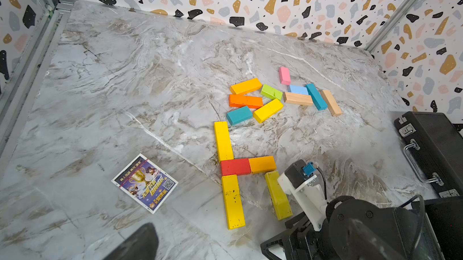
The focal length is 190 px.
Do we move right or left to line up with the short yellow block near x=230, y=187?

I'm going with left.

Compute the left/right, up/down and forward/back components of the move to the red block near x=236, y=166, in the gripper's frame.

Move the gripper 3.0 cm to the left, 16.6 cm down and 25.3 cm forward.

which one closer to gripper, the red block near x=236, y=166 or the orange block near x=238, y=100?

Closest is the red block.

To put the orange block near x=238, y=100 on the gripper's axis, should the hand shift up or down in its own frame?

Move down.

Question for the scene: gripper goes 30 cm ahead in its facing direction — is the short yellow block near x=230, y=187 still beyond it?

no

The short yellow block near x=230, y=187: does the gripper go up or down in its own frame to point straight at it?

Move the gripper down.

